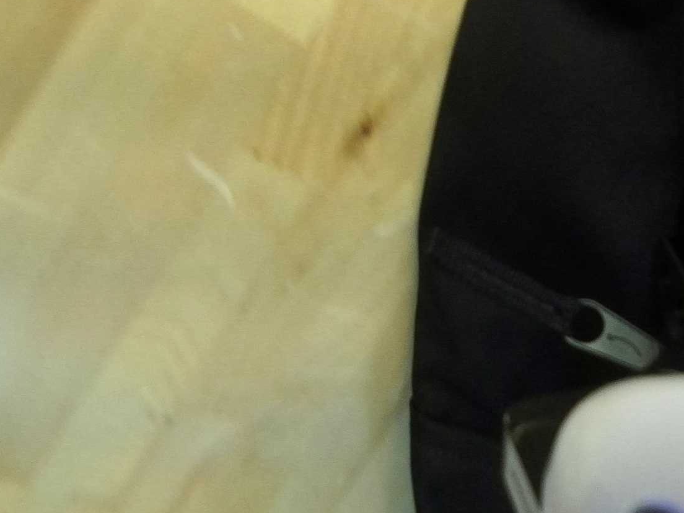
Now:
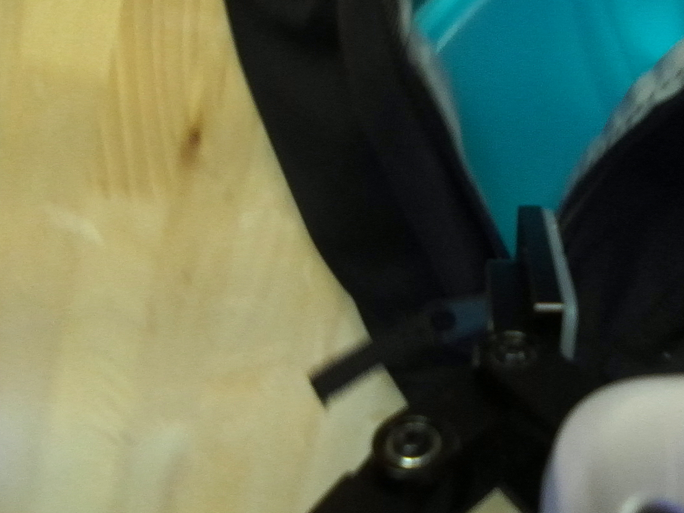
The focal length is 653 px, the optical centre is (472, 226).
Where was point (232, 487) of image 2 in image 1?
[248, 508]
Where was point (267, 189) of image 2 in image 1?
[410, 208]
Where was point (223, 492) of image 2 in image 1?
[238, 511]
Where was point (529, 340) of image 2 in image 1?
on the gripper
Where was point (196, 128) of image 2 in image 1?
[370, 122]
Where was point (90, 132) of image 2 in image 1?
[266, 91]
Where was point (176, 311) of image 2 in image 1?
[271, 303]
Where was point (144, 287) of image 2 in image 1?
[251, 268]
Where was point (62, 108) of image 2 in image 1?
[250, 57]
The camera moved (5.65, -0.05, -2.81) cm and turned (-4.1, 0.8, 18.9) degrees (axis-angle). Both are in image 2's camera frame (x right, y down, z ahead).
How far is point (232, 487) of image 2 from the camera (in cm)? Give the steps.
Match in image 1: (248, 508)
Lens distortion: small
With the camera's turn undone = (248, 508) rotated by (4.1, -0.8, -18.9) degrees = (338, 512)
Disparity in x = 338 - 232 = 106 px
Pixels from centre = 338 - 472 = -134 px
Depth = (focal length * move right - pixels from centre * move ahead) / disparity = (653 * 5.65 - (-134) * (-2.81)) / 106 = (3689.45 - 376.54) / 106 = 3312.91 / 106 = 31.3 cm
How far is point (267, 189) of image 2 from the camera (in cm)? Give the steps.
Match in image 1: (410, 208)
Lens distortion: small
With the camera's turn undone = (410, 208) rotated by (4.1, -0.8, -18.9) degrees = (391, 185)
Disparity in x = 391 - 267 = 124 px
Pixels from centre = 391 - 472 = -81 px
Depth = (focal length * move right - pixels from centre * move ahead) / disparity = (653 * 5.65 - (-81) * (-2.81)) / 124 = (3689.45 - 227.61) / 124 = 3461.84 / 124 = 27.9 cm
